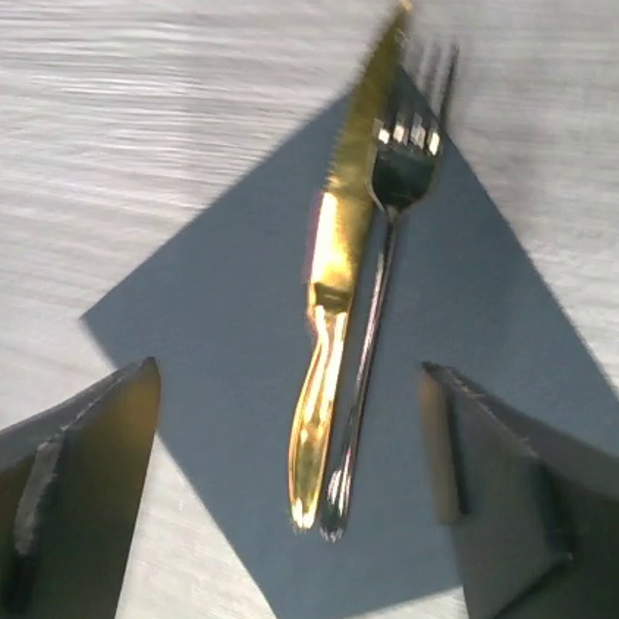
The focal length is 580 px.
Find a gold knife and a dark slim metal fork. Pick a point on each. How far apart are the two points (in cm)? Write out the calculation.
Gold knife: pixel (346, 207), depth ≈ 21.8 cm
Dark slim metal fork: pixel (411, 132), depth ≈ 20.3 cm
Offset across the image ≈ 3.2 cm
Depth offset = 21.8 − 20.3 = 1.5 cm
Distance = √(offset across the image² + depth offset²) = √(3.2² + 1.5²) = 3.5 cm
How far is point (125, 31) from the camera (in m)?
0.24
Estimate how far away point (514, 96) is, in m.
0.19
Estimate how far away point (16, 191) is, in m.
0.29
